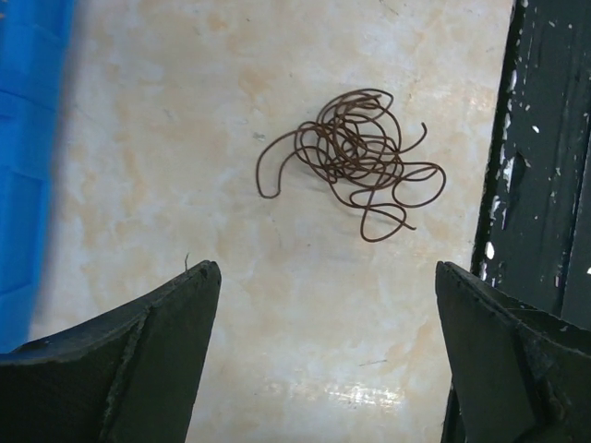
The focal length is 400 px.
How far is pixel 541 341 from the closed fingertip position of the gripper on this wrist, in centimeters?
8.3

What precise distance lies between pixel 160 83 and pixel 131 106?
0.083 ft

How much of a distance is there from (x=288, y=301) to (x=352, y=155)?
112 mm

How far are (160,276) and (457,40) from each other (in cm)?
27.1

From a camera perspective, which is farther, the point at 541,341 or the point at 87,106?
the point at 87,106

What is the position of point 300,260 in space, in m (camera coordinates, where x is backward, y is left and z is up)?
(-0.283, -0.004, -0.028)

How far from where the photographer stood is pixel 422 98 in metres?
0.280

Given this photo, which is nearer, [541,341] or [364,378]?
[541,341]

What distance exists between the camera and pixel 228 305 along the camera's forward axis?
284mm

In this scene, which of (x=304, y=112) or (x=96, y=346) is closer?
(x=96, y=346)

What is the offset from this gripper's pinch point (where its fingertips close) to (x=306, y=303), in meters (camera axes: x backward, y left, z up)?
(-0.134, 0.004, -0.038)

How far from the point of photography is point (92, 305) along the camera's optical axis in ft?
0.935

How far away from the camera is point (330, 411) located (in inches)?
11.15

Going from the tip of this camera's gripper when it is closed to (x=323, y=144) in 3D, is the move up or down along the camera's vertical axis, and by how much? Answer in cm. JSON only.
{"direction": "up", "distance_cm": 7.4}

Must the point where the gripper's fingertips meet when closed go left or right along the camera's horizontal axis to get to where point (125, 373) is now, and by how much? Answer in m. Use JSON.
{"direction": "left", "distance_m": 0.046}

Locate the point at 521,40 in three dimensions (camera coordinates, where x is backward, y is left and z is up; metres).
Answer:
(-0.277, -0.165, 0.133)

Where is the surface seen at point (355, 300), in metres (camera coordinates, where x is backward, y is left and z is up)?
(-0.282, -0.043, -0.056)

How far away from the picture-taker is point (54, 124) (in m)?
0.258

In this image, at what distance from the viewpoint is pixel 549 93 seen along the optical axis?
0.907 ft

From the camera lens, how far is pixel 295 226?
0.283 meters

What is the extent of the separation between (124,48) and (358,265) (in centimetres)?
22.2

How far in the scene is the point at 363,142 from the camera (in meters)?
0.279

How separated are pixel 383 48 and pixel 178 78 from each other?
146 mm

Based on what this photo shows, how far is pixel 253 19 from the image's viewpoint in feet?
0.924

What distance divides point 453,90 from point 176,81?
197 millimetres
